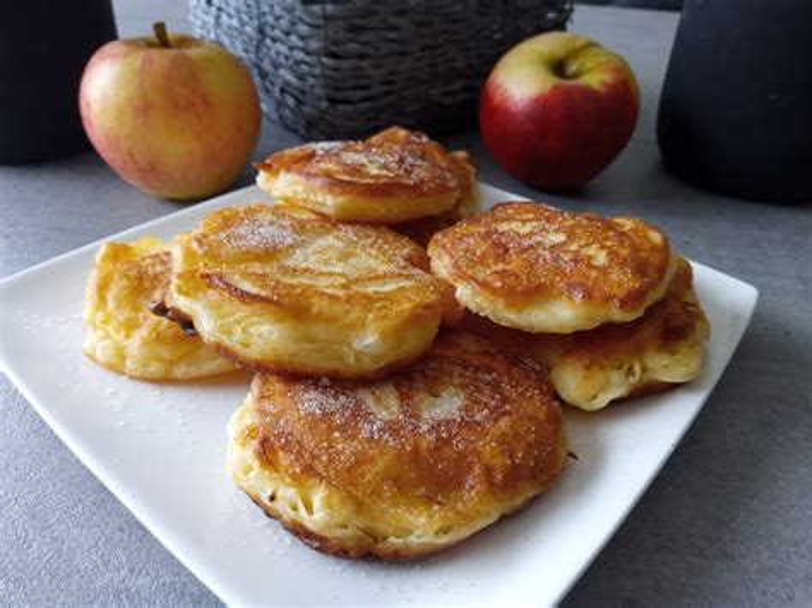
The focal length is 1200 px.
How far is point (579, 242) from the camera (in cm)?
38.8
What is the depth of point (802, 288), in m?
0.468
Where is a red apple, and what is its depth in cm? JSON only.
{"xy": [170, 113], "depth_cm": 49.4}
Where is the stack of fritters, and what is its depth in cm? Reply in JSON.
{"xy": [384, 348], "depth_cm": 33.9}
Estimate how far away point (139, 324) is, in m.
0.378
